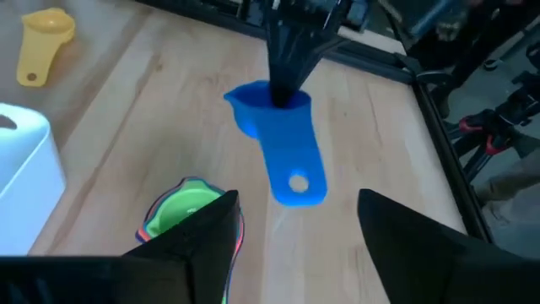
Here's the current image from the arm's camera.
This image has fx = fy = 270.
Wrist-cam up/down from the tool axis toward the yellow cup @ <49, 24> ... up
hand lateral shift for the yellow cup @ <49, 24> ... left 30.8 centimetres
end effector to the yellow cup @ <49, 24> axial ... 30.3 centimetres
